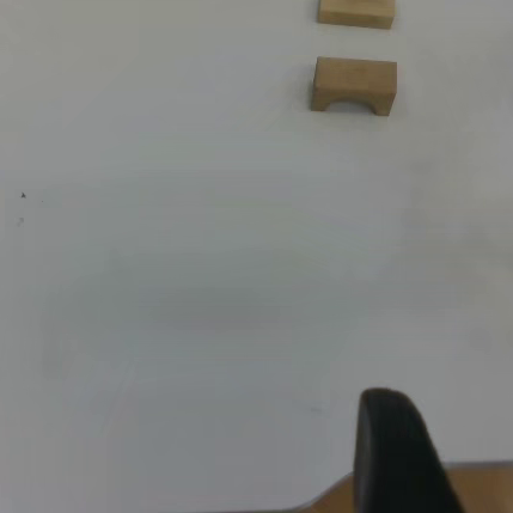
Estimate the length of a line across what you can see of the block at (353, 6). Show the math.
True span ≈ 6.2 cm
Edges: (320, 3), (395, 10)
Span in pixels = √((395 - 320)² + (10 - 3)²) = 75 px
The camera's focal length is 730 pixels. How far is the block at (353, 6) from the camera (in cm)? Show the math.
Distance = focal length × true span / span in pixels = 730 × 6.2 / 75 = 60.3 cm
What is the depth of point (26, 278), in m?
0.530
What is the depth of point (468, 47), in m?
0.609
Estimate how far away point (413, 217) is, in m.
0.544
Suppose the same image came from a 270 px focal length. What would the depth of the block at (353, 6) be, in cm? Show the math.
Distance = focal length × true span / span in pixels = 270 × 6.2 / 75 = 22.3 cm
